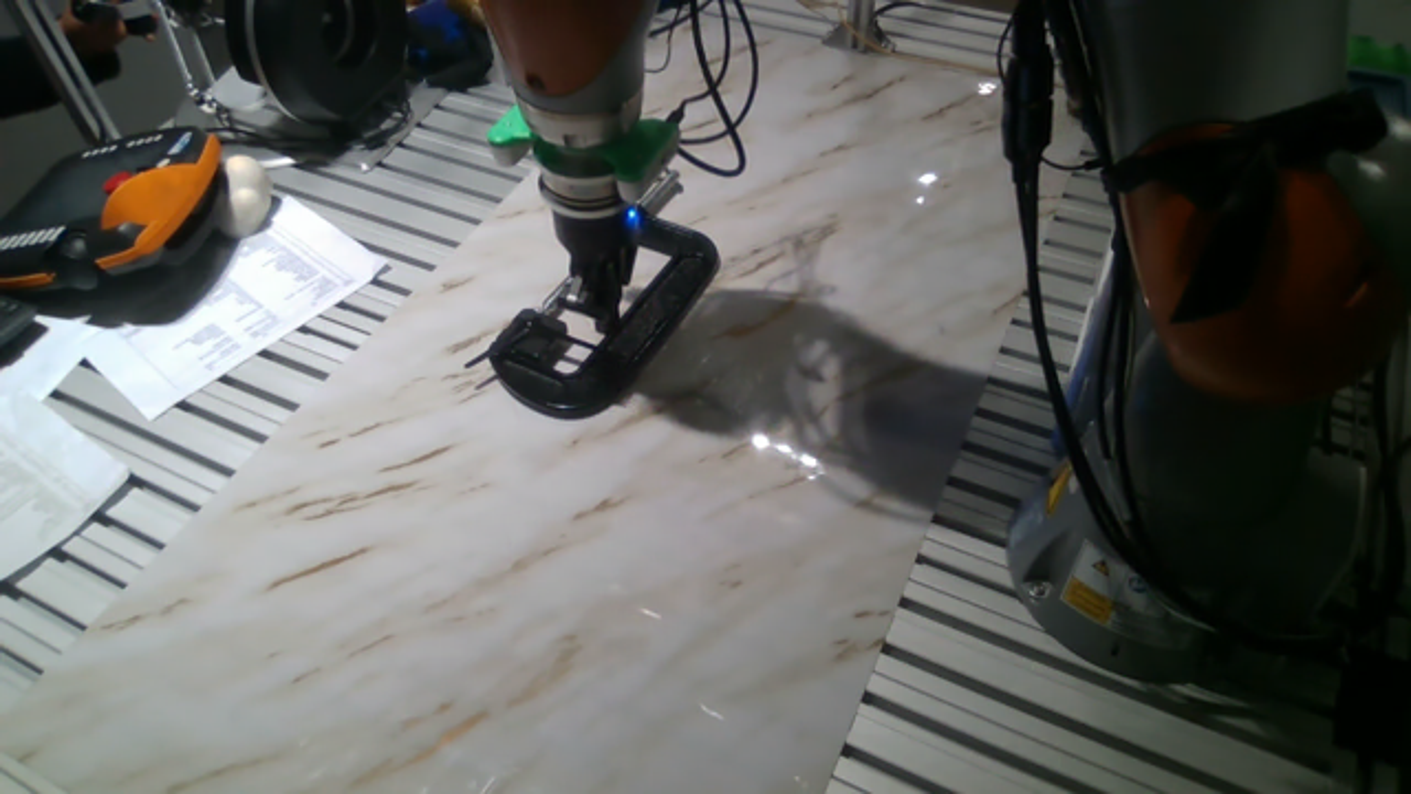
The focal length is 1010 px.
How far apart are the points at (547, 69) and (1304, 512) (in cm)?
59.7
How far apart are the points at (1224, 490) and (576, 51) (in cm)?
52.6
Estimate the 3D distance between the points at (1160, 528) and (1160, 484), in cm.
3.3
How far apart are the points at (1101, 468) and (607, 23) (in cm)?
46.2
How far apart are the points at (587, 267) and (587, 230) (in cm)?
4.2
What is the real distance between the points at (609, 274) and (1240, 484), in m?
0.54
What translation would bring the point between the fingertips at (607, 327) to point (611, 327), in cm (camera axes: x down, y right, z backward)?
0.1, 0.6, 1.9
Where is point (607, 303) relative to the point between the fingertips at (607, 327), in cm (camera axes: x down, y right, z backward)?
-1.9, 0.5, 5.0
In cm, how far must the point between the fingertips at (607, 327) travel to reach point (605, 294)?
6.9
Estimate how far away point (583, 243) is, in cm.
88.0
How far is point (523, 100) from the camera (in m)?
0.78
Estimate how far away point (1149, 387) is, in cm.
68.4
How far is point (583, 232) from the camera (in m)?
0.87
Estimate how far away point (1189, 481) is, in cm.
65.8
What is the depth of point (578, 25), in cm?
69.8
